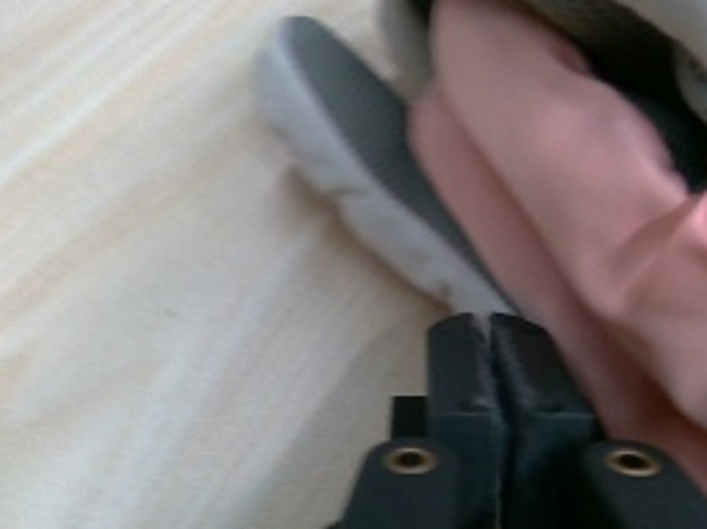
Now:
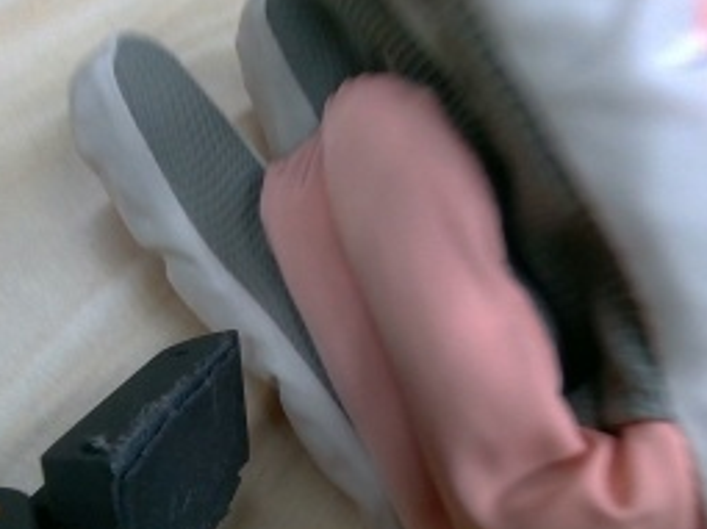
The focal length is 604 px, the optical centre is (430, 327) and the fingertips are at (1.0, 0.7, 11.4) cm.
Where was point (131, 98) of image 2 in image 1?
[307, 65]
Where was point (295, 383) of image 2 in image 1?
[460, 284]
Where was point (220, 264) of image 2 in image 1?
[389, 192]
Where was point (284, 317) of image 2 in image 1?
[443, 225]
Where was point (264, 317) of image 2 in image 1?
[428, 230]
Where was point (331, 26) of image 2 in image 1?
out of view
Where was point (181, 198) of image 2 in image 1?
[352, 141]
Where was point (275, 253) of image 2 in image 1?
[429, 175]
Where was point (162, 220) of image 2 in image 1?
[338, 163]
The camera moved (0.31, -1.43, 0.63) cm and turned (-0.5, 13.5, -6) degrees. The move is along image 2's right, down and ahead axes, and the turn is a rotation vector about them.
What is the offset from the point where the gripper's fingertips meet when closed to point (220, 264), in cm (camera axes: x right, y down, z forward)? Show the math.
In image 1: (389, 192)
Lens distortion: small
With the camera's turn undone = (389, 192) rotated by (0.5, -13.5, 6) degrees = (257, 169)
Parallax in y = 169 − 264 = -95 px
Pixels from centre = 169 − 327 = -158 px
Depth = (focal length × move down − pixels from centre × move ahead) ÷ parallax = (604 × (-1.43) − (-158) × 0.63) ÷ (-95) = (-863.72 − (-99.54)) ÷ (-95) = -764.18 ÷ (-95) = 8.0 cm
Right of the camera = (x − centre x) × depth ÷ focal length = (220 − 430) × 8.0 ÷ 604 = -2.8 cm
Down from the camera = (y − centre y) × depth ÷ focal length = (264 − 327) × 8.0 ÷ 604 = -0.8 cm
Offset = (right, down, depth) − fingertips = (-2.8, -0.8, 8.0) − (1.0, 0.7, 11.4) = (-3.8, -1.5, -3.4) cm
Between the fingers? no
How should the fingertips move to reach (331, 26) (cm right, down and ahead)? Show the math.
In image 1: out of view, so can't triangulate
Depth by eye ≈ 9.1 cm
Right of the camera = (x − centre x) × depth ÷ focal length = (331 − 430) × 9.1 ÷ 604 = -1.5 cm
Down from the camera = (y − centre y) × depth ÷ focal length = (26 − 327) × 9.1 ÷ 604 = -4.5 cm
Offset = (right, down, depth) − fingertips = (-1.5, -4.5, 9.1) − (1.0, 0.7, 11.4) = (-2.5, -5.2, -2.3) cm
Between the fingers? no
